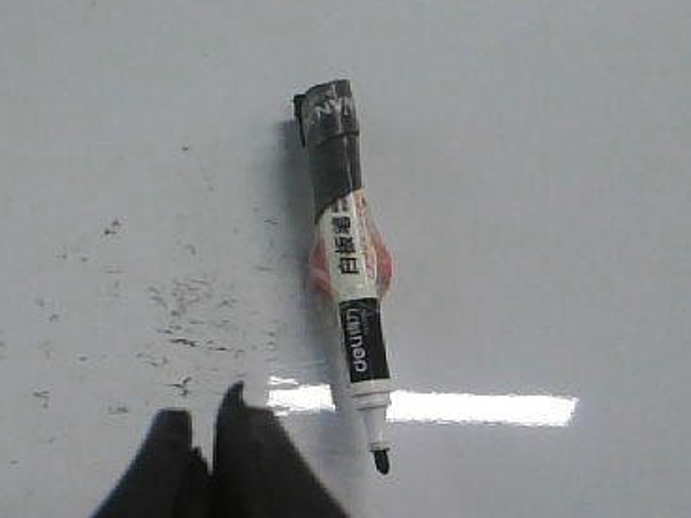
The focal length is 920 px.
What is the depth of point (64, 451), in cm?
32.8
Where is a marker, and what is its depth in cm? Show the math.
Location: (351, 259)
Edge pixels: (313, 280), (390, 273)
Apparent size = √((390 − 313)² + (280 − 273)²) = 77 px
Physical size ≈ 2.7 cm
Distance = focal length × physical size / apparent size = 920 × 2.7 / 77 = 32.3 cm
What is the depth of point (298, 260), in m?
0.345
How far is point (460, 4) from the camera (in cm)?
36.7
